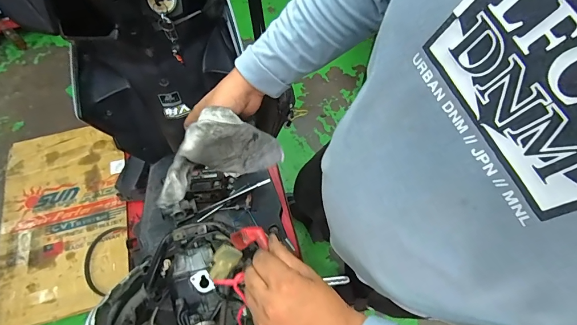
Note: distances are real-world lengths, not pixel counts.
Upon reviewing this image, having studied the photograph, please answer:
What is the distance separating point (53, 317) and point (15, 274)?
267 mm

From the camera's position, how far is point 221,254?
1.321 ft

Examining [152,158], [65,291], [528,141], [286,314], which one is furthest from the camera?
[65,291]

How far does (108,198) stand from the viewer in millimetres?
1468

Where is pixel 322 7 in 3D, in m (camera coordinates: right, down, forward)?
(0.042, -0.191, 0.418)

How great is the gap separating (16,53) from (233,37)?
1808mm

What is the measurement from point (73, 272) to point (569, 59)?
5.280 ft

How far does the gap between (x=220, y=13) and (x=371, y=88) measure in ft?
2.12

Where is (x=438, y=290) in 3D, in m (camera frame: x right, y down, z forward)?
(0.124, 0.106, 0.280)

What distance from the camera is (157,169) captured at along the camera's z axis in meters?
1.12

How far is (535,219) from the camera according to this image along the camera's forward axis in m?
0.18

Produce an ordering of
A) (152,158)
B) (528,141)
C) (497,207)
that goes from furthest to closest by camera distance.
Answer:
(152,158), (497,207), (528,141)

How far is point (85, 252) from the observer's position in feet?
4.47

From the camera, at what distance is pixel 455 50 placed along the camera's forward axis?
0.653 feet

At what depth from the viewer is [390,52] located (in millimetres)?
251

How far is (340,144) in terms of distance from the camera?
341 millimetres

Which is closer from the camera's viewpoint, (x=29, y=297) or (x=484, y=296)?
(x=484, y=296)

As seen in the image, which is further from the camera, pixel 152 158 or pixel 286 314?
pixel 152 158

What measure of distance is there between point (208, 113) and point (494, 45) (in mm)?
358

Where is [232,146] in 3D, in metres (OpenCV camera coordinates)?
(-0.084, -0.024, 0.509)

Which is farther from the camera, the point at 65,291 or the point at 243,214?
the point at 65,291

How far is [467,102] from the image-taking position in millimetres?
201

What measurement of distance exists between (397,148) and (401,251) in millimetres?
93
